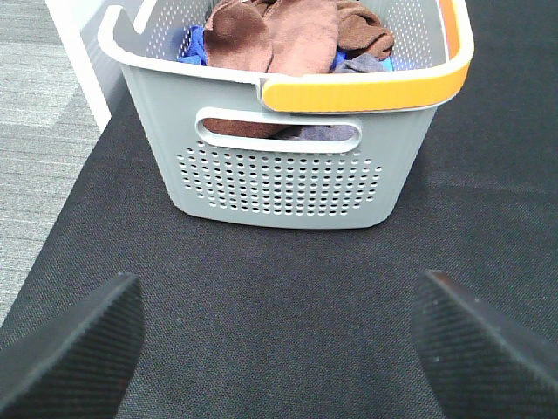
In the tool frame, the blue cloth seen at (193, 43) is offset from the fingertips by 91 mm to the left, 54 mm up and 427 mm forward.
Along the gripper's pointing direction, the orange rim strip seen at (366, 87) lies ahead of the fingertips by 175 mm.
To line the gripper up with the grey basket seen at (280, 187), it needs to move 6 mm to the right.
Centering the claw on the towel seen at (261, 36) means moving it 12 mm to the left and 62 mm up.
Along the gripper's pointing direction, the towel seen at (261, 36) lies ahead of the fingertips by 392 mm.
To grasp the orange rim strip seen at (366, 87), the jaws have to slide right.
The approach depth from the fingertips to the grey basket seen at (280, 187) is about 245 mm.
